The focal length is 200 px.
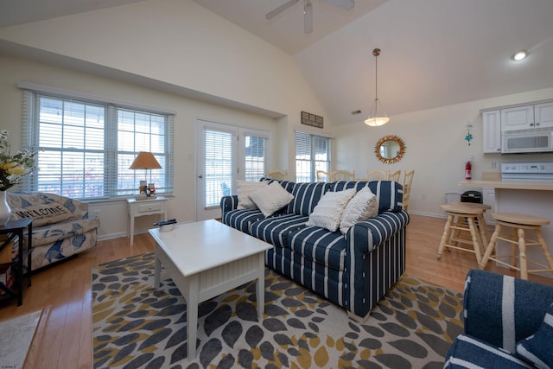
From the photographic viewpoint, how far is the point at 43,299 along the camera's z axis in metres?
1.62

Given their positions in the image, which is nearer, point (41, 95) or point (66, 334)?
point (66, 334)

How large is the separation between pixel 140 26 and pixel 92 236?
2.84 metres

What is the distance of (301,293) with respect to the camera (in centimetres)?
168

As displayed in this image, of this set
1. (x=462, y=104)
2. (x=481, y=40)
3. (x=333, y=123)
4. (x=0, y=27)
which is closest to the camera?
(x=0, y=27)

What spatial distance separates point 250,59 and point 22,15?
2.90m

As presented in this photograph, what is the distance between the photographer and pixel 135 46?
9.19 ft

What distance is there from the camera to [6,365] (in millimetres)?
1062

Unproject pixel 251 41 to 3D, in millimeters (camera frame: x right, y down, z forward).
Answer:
(-471, -2745, 3904)

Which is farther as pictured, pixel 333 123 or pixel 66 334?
pixel 333 123

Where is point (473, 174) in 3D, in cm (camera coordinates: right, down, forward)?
(395, -21, 410)

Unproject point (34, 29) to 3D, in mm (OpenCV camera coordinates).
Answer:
(-2643, -1687, 2225)

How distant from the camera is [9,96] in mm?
2375

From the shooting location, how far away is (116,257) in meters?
2.41

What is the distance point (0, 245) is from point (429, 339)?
10.2 feet

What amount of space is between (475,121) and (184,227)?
5.56m

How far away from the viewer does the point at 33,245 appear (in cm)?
194

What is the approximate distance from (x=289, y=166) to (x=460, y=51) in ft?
12.0

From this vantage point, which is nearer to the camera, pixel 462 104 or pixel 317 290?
pixel 317 290

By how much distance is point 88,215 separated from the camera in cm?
265

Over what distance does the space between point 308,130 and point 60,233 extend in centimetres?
489

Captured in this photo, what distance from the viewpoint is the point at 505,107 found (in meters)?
3.57

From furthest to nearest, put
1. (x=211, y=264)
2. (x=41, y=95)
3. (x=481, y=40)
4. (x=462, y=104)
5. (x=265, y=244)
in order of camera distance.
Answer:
(x=462, y=104) > (x=481, y=40) > (x=41, y=95) > (x=265, y=244) > (x=211, y=264)
